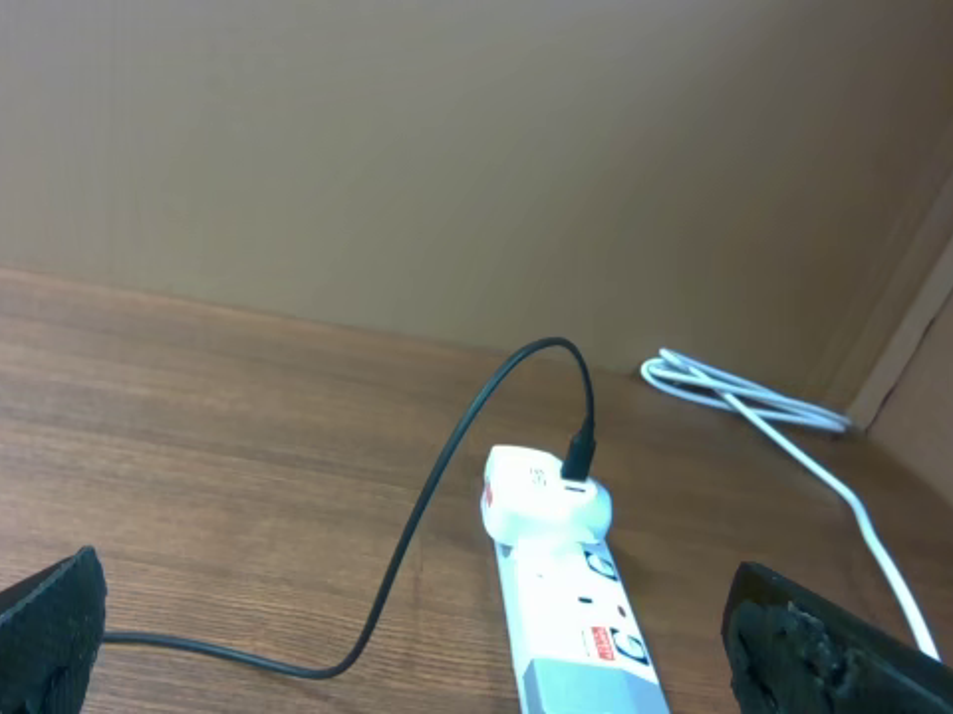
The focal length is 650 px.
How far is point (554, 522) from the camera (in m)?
0.339
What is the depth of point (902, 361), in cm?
61.0
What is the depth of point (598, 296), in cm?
61.9
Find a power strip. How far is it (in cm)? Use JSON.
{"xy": [578, 645], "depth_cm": 29.4}
